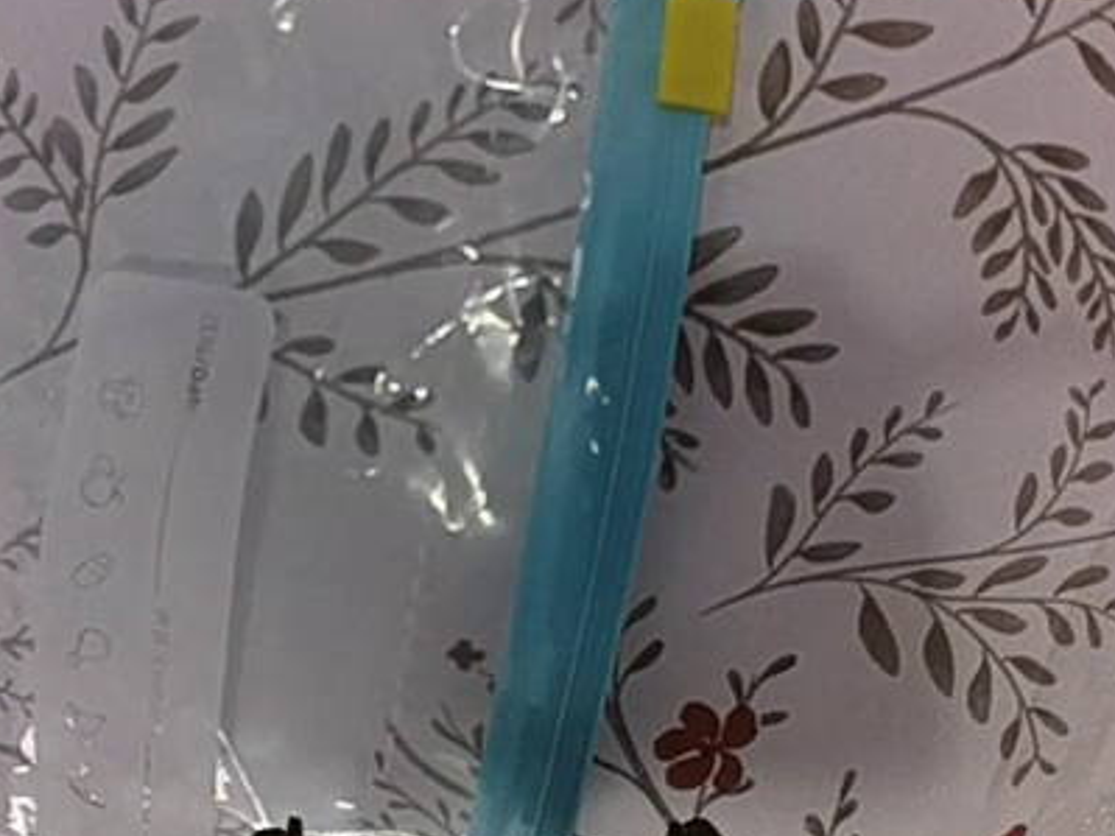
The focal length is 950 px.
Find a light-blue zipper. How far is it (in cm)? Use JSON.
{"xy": [605, 431], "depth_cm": 10.6}
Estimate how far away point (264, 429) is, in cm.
11.8
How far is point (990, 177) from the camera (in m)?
0.11
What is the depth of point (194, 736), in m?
0.12
